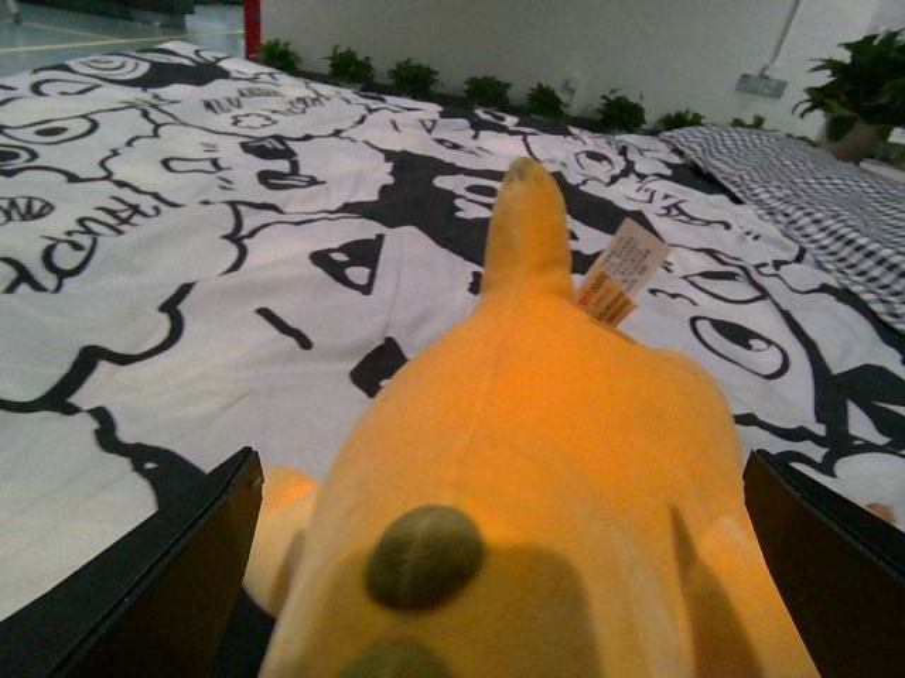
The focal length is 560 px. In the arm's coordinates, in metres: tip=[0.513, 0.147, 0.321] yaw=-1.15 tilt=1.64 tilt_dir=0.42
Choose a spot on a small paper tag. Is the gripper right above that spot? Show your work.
Small paper tag: at (621, 277)
Going straight down, the gripper lands at: (491, 501)
Offset right in the picture ≈ 0.056 m
Offset up in the picture ≈ 0.120 m
Picture right, in the arm's axes = (cos(yaw), sin(yaw)) = (cos(-1.15), sin(-1.15)) = (0.408, -0.913)
Picture up, in the arm's axes = (-sin(yaw), cos(yaw)) = (0.913, 0.408)
Move = offset right × picture right + offset up × picture up = 0.056 × (0.408, -0.913) + 0.120 × (0.913, 0.408) = (0.132, -0.002) m
Target = tip + move = (0.513, 0.147) + (0.132, -0.002) = (0.645, 0.145) m
Distance to move = √(0.132² + (-0.002)²) = 0.132 m
Lined up (within 0.02 m)? 0.132 ≥ 0.02, so no
